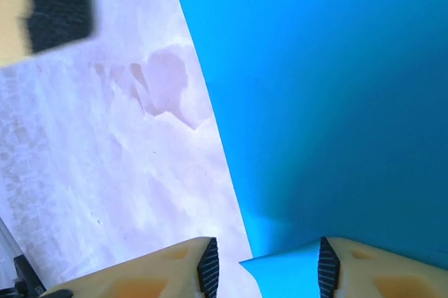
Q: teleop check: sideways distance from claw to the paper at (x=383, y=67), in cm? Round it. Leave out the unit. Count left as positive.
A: -2
